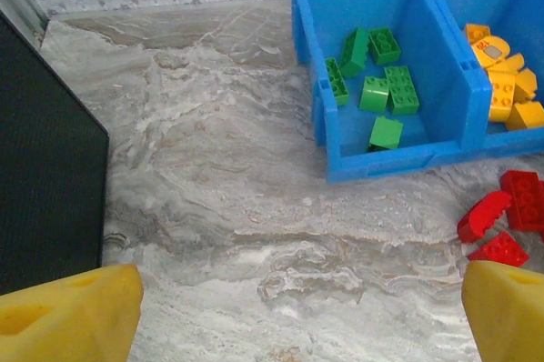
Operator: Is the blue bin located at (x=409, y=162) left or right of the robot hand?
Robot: right
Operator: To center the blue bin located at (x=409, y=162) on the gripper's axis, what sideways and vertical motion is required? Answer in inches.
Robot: 4.6 inches to the right and 4.0 inches down
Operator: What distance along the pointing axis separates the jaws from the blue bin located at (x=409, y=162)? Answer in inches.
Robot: 10.4 inches
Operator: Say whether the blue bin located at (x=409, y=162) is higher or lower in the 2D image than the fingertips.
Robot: higher
